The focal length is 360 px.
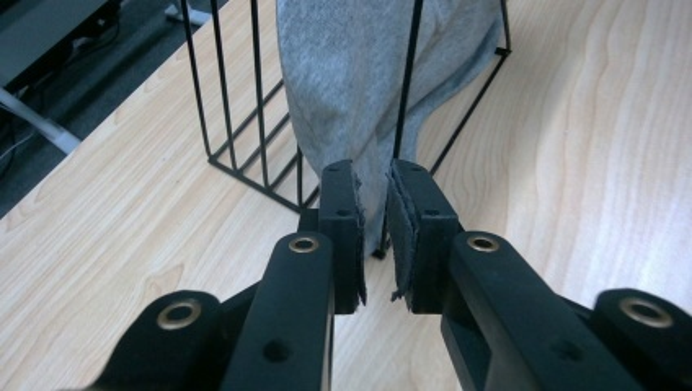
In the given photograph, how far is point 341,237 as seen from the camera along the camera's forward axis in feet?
0.273

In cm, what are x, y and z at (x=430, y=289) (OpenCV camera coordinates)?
(2.0, 2.3, 8.6)

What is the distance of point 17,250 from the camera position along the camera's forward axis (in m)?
0.273

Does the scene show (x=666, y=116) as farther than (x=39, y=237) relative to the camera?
No

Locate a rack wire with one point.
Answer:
(408, 83)

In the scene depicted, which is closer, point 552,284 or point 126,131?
point 552,284

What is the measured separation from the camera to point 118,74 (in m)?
1.513

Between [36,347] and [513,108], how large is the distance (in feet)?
1.174

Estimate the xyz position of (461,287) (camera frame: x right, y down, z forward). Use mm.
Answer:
(23, 19, 71)

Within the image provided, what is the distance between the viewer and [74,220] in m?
0.277

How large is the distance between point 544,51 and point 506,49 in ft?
0.091

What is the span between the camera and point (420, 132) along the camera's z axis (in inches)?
10.02

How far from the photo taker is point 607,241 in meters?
0.193

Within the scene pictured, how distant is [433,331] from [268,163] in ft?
0.534

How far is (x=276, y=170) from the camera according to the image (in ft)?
0.861

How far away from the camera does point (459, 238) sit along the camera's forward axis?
76mm

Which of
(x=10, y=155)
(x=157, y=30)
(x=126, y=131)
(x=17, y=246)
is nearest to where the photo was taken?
(x=17, y=246)

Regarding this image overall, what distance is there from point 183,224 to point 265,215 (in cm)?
6.3
